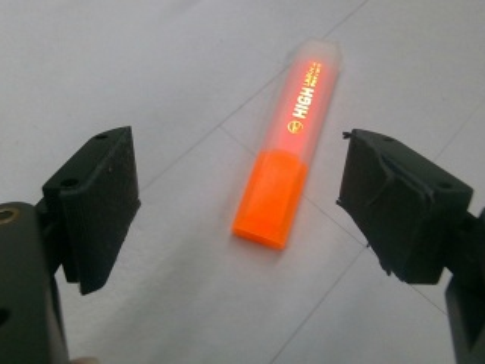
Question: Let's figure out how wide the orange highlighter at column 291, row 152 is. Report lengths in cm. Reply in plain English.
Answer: 2.3 cm, roughly.

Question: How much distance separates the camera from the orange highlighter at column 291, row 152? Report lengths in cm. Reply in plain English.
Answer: That's 15.1 cm.

